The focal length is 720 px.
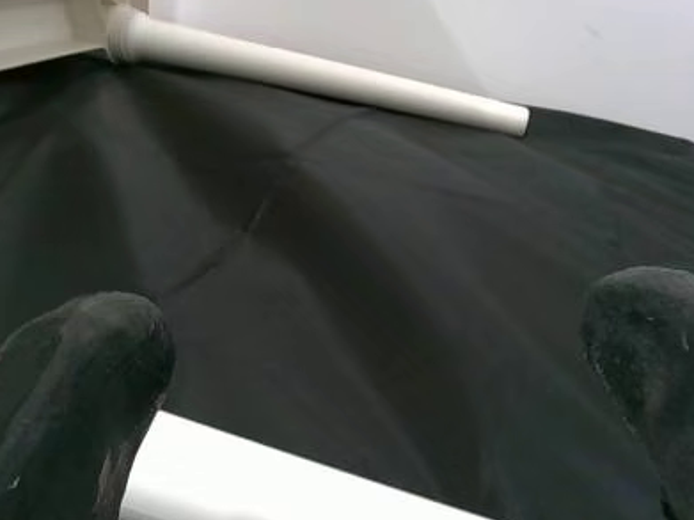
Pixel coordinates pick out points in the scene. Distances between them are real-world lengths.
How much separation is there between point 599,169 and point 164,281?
42.4 centimetres

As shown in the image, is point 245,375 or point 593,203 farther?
point 593,203

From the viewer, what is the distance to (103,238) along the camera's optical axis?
346mm

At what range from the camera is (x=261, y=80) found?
64.2cm

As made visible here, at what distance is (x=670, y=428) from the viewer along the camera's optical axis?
3.32 inches

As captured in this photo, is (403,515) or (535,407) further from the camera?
(535,407)

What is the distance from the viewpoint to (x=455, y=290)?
350 millimetres

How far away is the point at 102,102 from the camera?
20.45 inches

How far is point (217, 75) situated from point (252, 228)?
304mm

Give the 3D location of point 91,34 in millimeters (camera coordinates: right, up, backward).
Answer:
(-221, 195, -606)

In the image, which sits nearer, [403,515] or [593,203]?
[403,515]

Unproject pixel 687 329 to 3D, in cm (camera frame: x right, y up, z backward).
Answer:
(3.9, -0.8, -8.3)

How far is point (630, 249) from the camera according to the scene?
457 millimetres

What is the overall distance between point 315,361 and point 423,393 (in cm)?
4.5

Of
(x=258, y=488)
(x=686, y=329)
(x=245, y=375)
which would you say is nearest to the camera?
(x=686, y=329)

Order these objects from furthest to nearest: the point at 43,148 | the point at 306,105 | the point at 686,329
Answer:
1. the point at 306,105
2. the point at 43,148
3. the point at 686,329

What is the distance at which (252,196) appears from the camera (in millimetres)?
422

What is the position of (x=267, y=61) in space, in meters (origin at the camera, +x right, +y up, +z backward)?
(-0.072, 0.179, -0.639)

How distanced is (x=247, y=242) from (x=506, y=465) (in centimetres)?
17.5

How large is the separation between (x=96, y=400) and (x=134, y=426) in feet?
0.045

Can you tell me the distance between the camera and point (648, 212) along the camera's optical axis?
1.764 feet

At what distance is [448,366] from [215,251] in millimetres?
130

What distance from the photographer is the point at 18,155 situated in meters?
0.413
